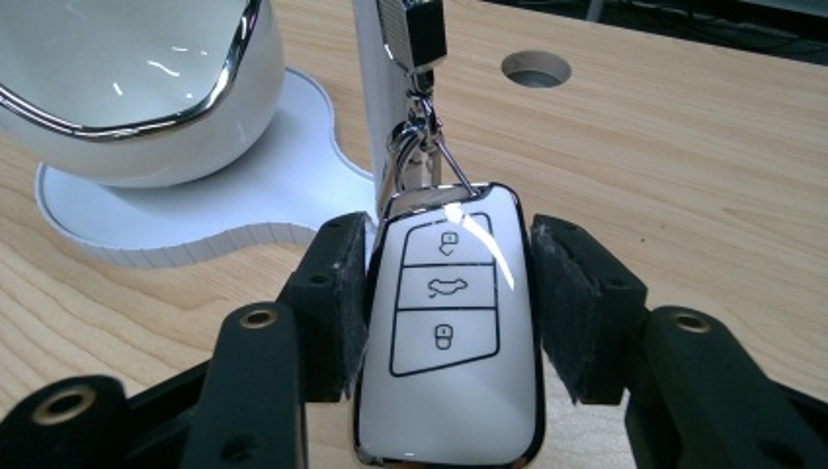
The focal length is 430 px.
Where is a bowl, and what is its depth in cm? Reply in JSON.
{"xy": [141, 81], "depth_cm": 23.6}
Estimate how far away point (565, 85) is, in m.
0.293
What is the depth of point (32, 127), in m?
0.164
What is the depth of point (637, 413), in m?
0.070
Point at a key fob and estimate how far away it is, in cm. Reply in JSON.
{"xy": [450, 389], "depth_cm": 8.1}
